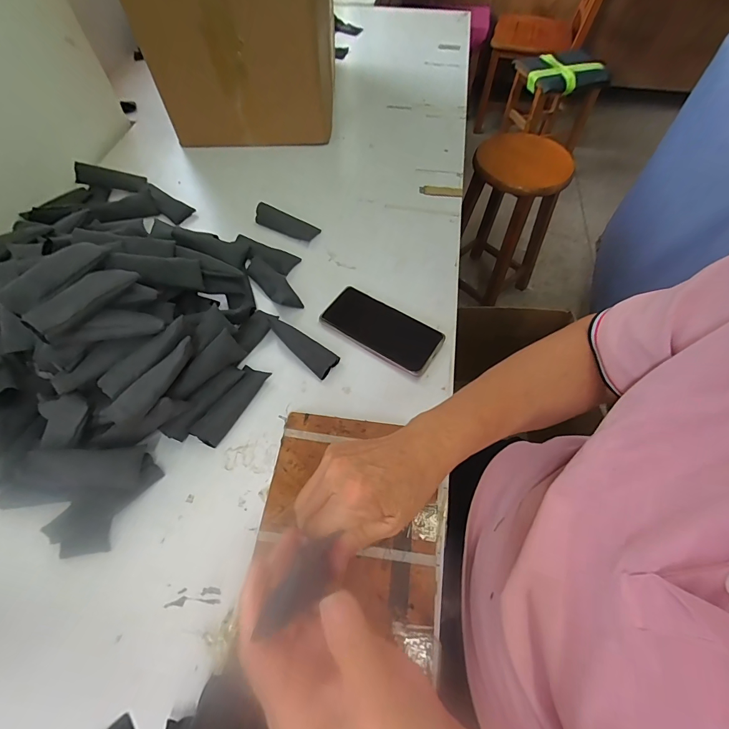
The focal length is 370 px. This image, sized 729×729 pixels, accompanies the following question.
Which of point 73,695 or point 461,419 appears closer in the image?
point 461,419

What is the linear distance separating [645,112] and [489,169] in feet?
5.63

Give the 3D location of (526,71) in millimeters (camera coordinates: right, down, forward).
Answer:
(661, -1194, 1502)

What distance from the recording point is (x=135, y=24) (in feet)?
1.94

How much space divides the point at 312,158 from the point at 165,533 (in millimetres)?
677

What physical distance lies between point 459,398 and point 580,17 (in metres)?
2.52

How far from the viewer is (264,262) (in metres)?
0.56

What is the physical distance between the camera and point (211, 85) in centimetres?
65.5

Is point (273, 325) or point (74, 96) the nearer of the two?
point (273, 325)

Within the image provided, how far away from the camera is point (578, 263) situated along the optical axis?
167.7cm

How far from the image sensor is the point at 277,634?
0.617ft

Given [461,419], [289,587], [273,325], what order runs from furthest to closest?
[273,325]
[461,419]
[289,587]

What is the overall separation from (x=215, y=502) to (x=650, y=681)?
37.9cm

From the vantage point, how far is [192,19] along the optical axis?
572 millimetres

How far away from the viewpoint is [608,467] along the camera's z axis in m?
0.27

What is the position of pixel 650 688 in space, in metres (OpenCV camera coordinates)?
(0.154, 0.175, 0.203)

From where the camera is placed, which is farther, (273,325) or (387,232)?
(387,232)

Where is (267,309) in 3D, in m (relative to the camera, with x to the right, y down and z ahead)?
(-0.145, -0.082, 0.557)

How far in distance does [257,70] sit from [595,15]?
224.7 cm

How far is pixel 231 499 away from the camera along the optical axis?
411 mm

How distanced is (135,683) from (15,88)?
2.851 feet

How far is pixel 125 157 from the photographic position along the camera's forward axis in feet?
2.58

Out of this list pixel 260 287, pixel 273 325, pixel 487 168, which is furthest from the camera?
pixel 487 168
